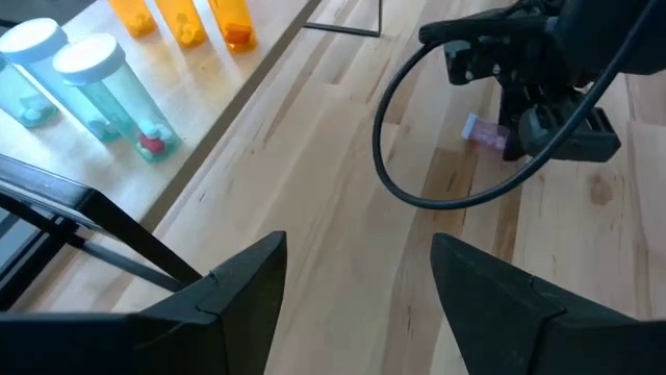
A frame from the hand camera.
Input: Please tell me the depth of the yellow bottle at (241, 46) as seen from the camera. Measure in cm. Digits only.
Output: 23
Input: how far is the white cap at (88, 58) from the yellow bottle at (241, 46) in real life
Measure in cm. Digits only.
Output: 11
